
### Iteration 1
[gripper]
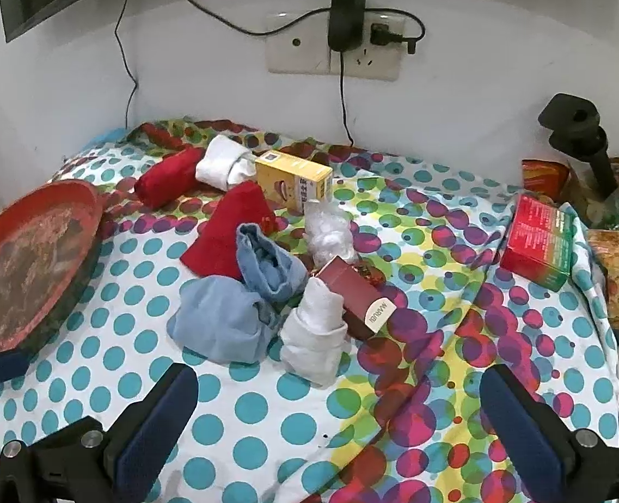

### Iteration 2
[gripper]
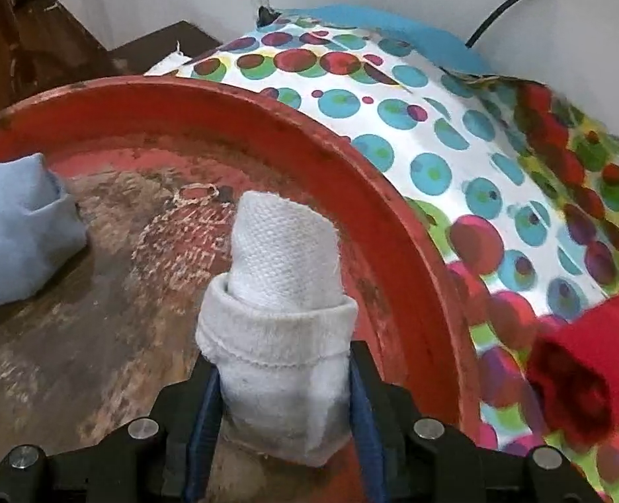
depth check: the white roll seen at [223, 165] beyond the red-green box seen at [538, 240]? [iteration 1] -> Yep
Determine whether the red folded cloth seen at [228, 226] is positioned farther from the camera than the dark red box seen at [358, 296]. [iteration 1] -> Yep

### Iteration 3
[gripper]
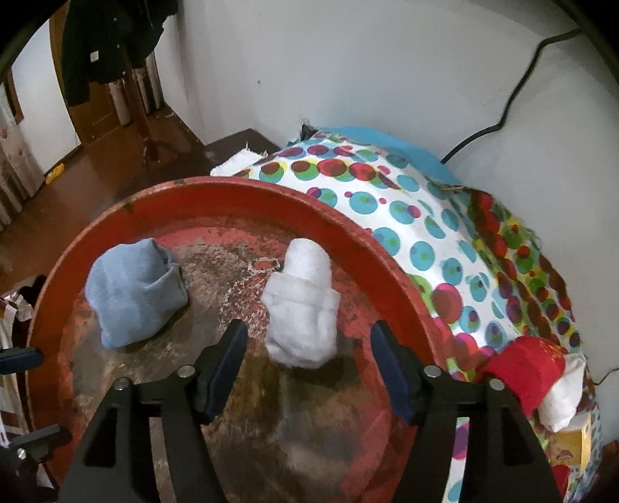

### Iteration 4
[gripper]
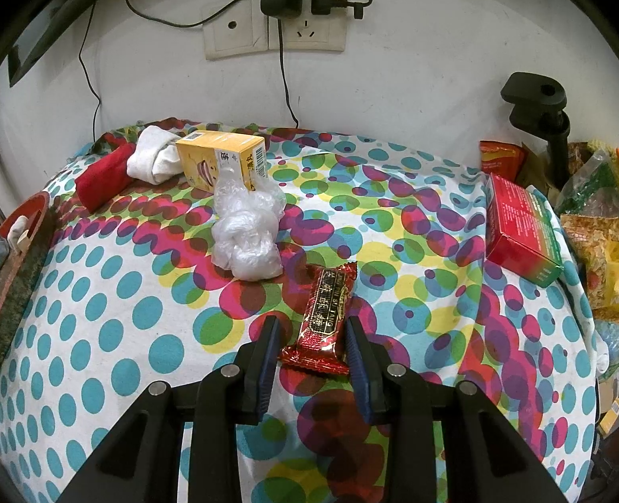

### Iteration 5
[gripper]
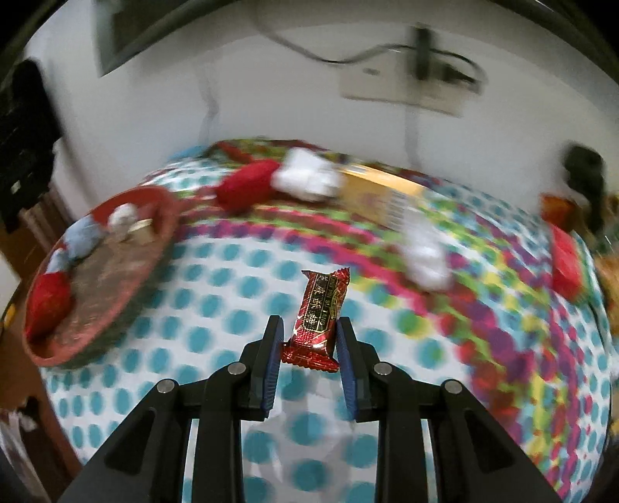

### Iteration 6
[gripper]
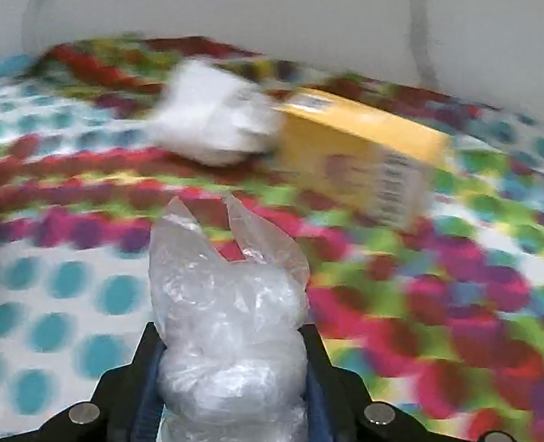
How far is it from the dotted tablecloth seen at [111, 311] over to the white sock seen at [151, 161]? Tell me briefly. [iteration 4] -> Around 6.0 inches, point to point.
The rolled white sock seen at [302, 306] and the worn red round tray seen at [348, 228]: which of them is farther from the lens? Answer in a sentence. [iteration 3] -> The worn red round tray is the more distant one.
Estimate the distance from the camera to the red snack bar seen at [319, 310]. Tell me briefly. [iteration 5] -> 4.6 inches or so.
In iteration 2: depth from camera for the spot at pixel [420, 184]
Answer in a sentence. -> It's roughly 8.3 inches from the lens.
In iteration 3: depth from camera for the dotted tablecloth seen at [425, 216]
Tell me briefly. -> Somewhere near 7.5 inches.
